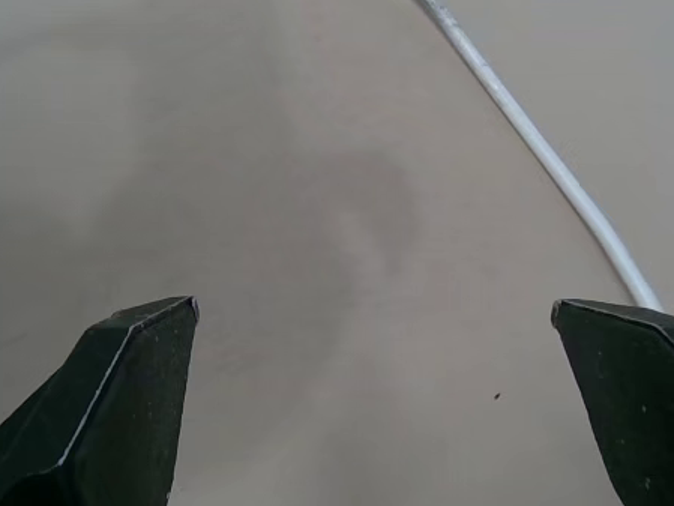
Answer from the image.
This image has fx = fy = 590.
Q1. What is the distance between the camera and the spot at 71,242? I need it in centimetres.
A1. 18.5 centimetres

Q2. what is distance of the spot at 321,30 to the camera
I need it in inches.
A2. 9.6 inches

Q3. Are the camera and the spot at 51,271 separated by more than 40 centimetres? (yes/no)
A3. no

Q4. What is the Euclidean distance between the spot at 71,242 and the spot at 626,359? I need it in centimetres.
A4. 16.3 centimetres

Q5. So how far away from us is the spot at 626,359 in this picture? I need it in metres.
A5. 0.081 metres

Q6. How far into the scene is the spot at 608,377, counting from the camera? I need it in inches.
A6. 3.4 inches

